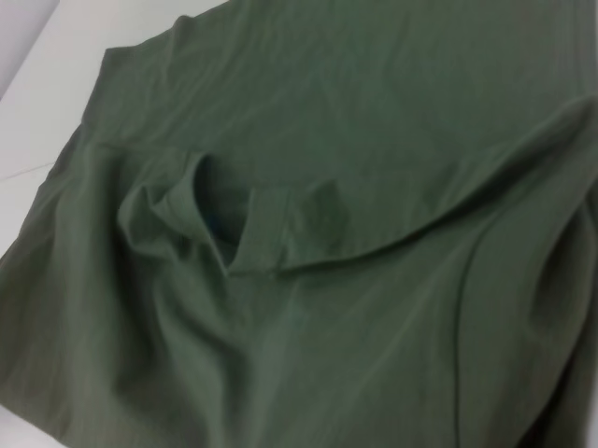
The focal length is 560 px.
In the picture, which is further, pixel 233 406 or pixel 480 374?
pixel 233 406

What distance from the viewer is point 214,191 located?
0.40 m

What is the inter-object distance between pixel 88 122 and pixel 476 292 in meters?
0.49

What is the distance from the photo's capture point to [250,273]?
0.33m

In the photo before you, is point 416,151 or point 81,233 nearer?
point 416,151

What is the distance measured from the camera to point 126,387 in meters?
0.35

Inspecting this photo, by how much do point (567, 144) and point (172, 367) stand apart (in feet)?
0.79

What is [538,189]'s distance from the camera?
0.843ft

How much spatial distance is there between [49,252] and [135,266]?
0.14 m

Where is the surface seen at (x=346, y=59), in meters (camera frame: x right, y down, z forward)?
(0.029, -0.117, 0.396)

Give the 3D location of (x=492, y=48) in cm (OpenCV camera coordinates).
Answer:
(10.6, -10.1, 32.0)

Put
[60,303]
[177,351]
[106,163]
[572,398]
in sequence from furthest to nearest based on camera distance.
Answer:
1. [106,163]
2. [60,303]
3. [177,351]
4. [572,398]

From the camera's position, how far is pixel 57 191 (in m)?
0.56

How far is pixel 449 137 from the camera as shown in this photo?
0.30 metres

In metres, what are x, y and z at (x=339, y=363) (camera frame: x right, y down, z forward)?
(0.017, 0.064, 0.267)

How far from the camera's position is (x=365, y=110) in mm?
356

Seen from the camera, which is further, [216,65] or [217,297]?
[216,65]

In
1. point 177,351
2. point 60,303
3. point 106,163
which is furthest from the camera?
point 106,163

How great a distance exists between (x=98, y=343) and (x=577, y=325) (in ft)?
0.98

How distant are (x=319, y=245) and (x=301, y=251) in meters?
0.01

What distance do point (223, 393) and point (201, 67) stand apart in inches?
12.86

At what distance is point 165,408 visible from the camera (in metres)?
0.32

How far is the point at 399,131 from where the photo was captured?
1.077 feet
